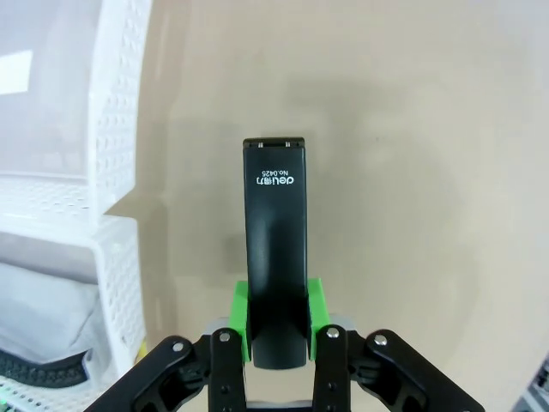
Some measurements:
Prompt: Which of the spot at pixel column 229, row 287 and the black stapler at pixel column 275, row 232 is at the front, depth-wise?
(A) the spot at pixel column 229, row 287 (B) the black stapler at pixel column 275, row 232
Response: (B) the black stapler at pixel column 275, row 232

Prompt: Is the camera closer to the spot at pixel column 467, row 282 than to the spot at pixel column 286, row 334?
(A) No (B) Yes
Response: (A) No

Prompt: Need depth of the spot at pixel column 176, row 305 from the camera.
(A) 0.937m (B) 0.465m (C) 0.231m
Response: (C) 0.231m

Prompt: Is the spot at pixel column 498, row 335 nearer to the point the photo was taken from than the spot at pixel column 56, row 14?
(A) No (B) Yes
Response: (A) No

Prompt: How far away from the viewer does the spot at pixel column 304, row 261 sit?
(A) 0.134m (B) 0.039m (C) 0.072m
Response: (A) 0.134m

